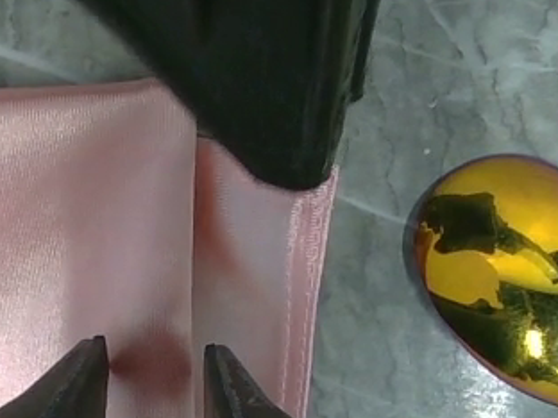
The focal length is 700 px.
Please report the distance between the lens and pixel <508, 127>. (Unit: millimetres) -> 158
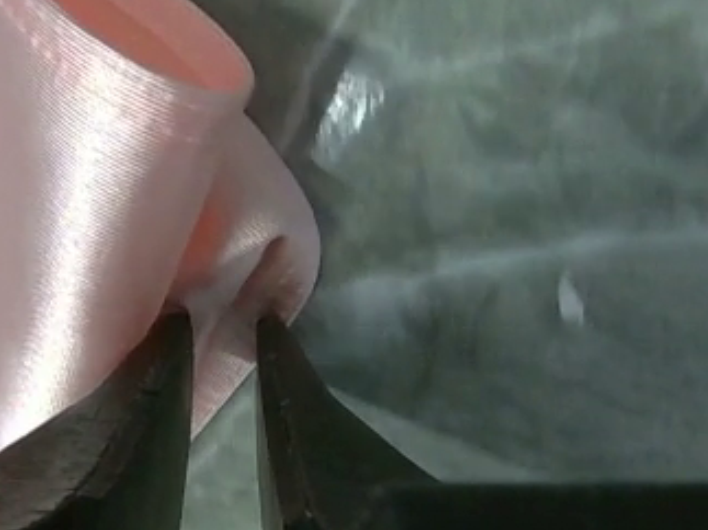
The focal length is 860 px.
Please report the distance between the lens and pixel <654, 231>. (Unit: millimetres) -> 121
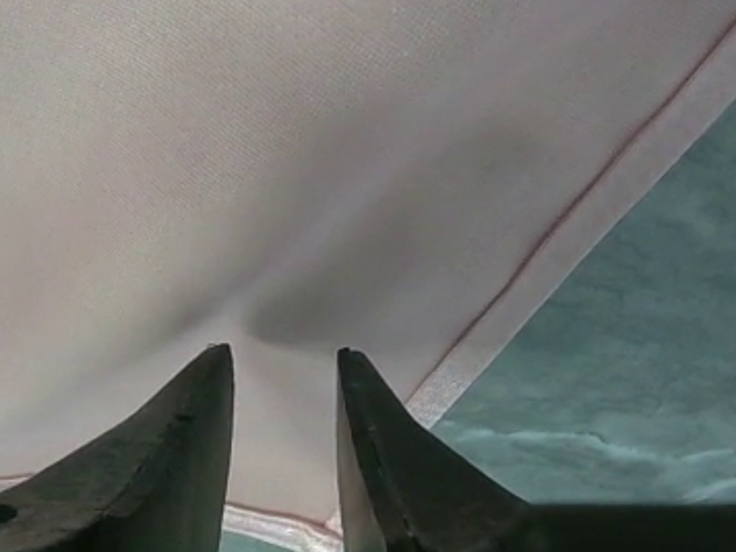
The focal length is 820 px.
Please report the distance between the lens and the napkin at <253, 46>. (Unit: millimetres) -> 116
